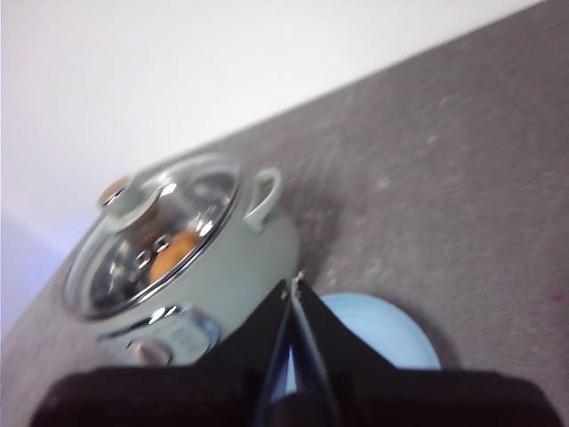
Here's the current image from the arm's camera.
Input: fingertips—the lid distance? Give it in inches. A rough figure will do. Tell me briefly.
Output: Approximately 16 inches.
